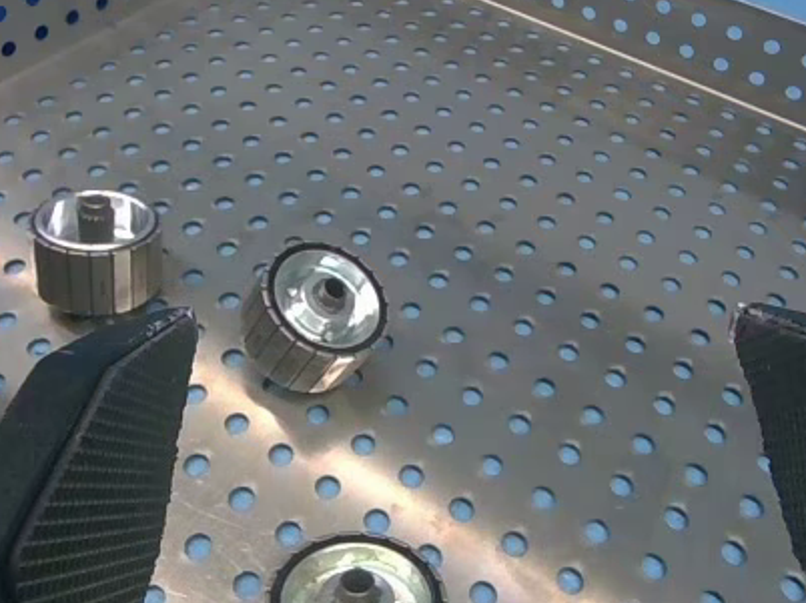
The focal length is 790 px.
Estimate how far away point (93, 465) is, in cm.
7.1
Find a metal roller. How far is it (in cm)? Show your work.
Position in the image: (317, 307)
Opposite edges: (274, 382), (352, 256)
Size in the image = √((352 − 274)² + (382 − 256)²) = 148 px
True size ≈ 4.5 cm
Distance = focal length × true size ÷ size in the image = 790 × 4.5 ÷ 148 = 24.0 cm
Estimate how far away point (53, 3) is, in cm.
33.4
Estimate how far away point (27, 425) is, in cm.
7.0
